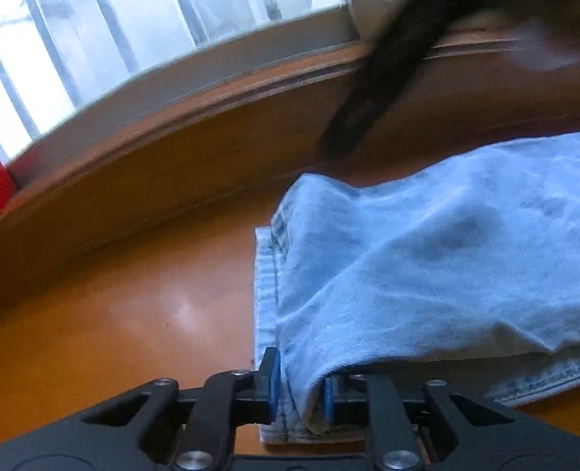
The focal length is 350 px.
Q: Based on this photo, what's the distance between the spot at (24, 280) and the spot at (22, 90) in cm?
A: 28.9 cm
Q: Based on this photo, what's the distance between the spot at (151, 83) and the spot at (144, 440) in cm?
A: 41.8 cm
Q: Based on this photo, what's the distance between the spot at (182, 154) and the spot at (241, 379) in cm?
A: 25.7 cm
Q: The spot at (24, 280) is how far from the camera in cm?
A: 37.6 cm
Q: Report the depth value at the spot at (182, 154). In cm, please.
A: 30.9 cm
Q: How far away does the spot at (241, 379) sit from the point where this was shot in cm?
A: 9.8 cm
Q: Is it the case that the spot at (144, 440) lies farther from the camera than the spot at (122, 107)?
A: Nope
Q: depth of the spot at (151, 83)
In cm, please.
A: 38.0 cm
